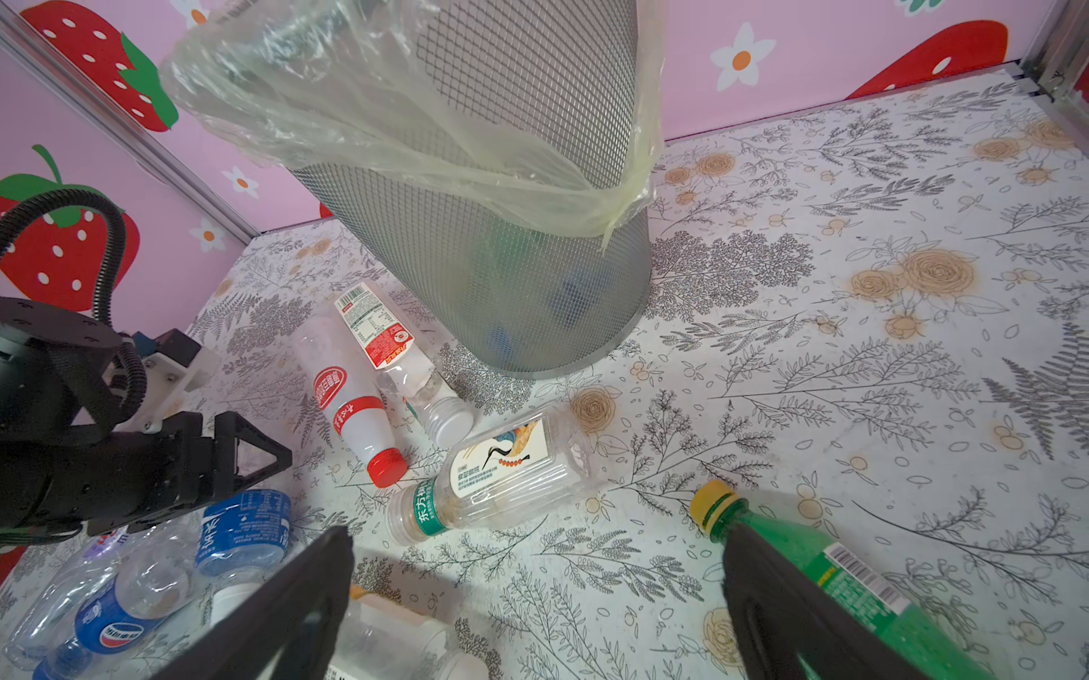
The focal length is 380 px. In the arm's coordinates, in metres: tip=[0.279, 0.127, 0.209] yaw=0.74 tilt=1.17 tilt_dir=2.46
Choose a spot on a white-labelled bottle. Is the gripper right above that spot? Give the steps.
White-labelled bottle: at (330, 357)
Going straight down, the gripper lands at: (638, 613)
Gap right in the picture: about -0.268 m
Gap up in the picture: about 0.208 m
Picture right, in the arm's axes = (cos(yaw), sin(yaw)) = (cos(0.74), sin(0.74)) = (0.738, 0.674)
Picture up, in the arm's axes = (-sin(yaw), cos(yaw)) = (-0.674, 0.738)
Move = gap right * picture right + gap up * picture up = -0.268 * (0.738, 0.674) + 0.208 * (-0.674, 0.738) = (-0.338, -0.027) m
Target = tip + move = (0.279, 0.127) + (-0.338, -0.027) = (-0.059, 0.100) m
Distance to move = sqrt((-0.338)^2 + (-0.027)^2) = 0.339 m
Lined up (within 0.02 m)? 0.339 >= 0.02, so no
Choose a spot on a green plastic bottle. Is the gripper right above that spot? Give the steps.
Green plastic bottle: at (848, 582)
Going straight down, the gripper lands at: (638, 613)
Gap right in the picture: about 0.103 m
Gap up in the picture: about 0.003 m
Picture right, in the arm's axes = (cos(yaw), sin(yaw)) = (cos(0.74), sin(0.74)) = (0.738, 0.674)
Picture up, in the arm's axes = (-sin(yaw), cos(yaw)) = (-0.674, 0.738)
Move = gap right * picture right + gap up * picture up = 0.103 * (0.738, 0.674) + 0.003 * (-0.674, 0.738) = (0.074, 0.072) m
Target = tip + move = (0.279, 0.127) + (0.074, 0.072) = (0.353, 0.199) m
Distance to move = sqrt(0.074^2 + 0.072^2) = 0.103 m
Lined up (within 0.02 m)? 0.103 >= 0.02, so no
